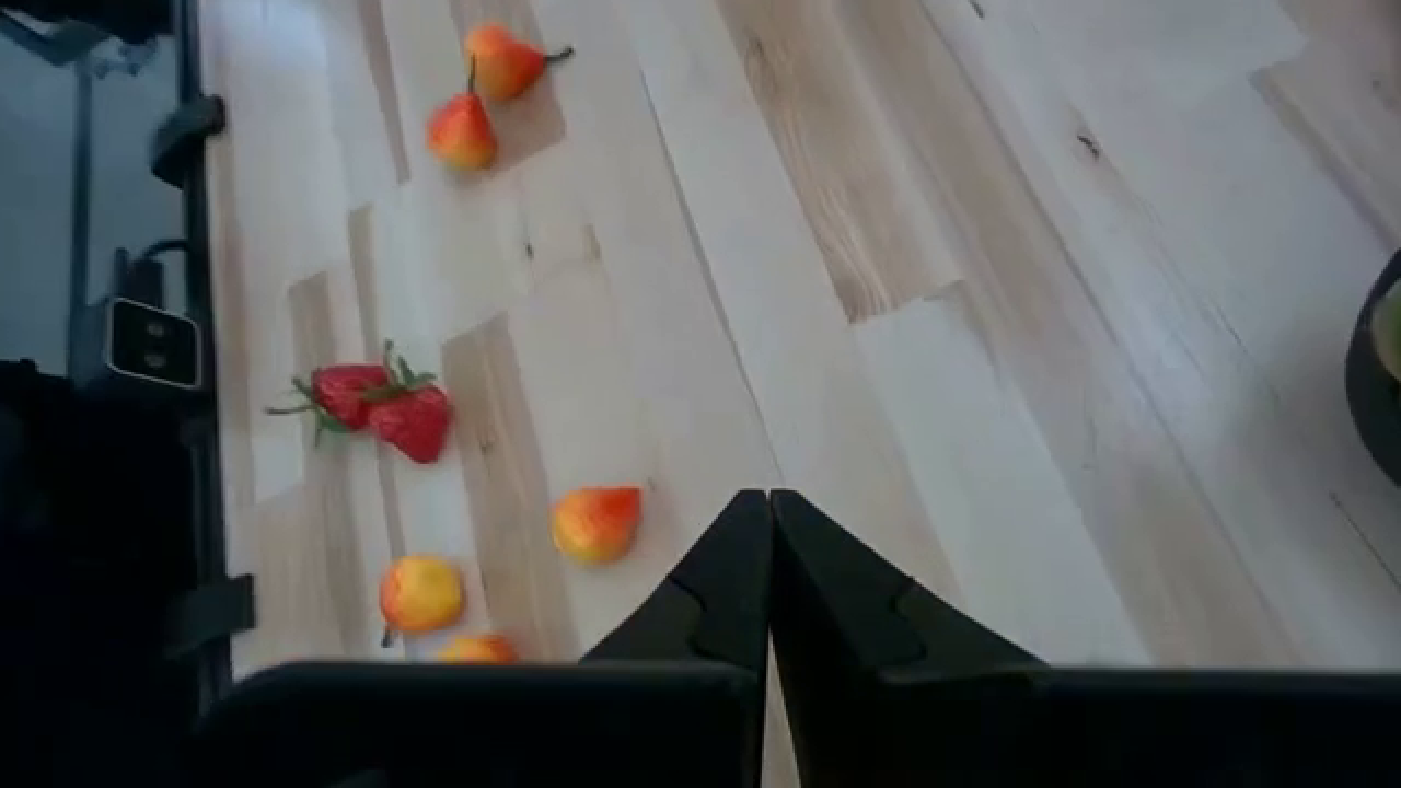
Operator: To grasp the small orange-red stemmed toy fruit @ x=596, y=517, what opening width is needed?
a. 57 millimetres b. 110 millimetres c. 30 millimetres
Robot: c
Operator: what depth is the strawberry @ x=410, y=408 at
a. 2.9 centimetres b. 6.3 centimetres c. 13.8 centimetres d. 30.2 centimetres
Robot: d
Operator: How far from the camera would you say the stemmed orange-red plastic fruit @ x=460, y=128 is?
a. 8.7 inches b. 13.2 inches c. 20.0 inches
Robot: b
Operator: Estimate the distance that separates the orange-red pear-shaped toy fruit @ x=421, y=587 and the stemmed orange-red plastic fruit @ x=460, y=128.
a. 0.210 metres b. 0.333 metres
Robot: a
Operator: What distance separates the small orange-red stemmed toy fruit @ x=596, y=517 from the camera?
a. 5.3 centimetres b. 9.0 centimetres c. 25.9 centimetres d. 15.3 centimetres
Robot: c
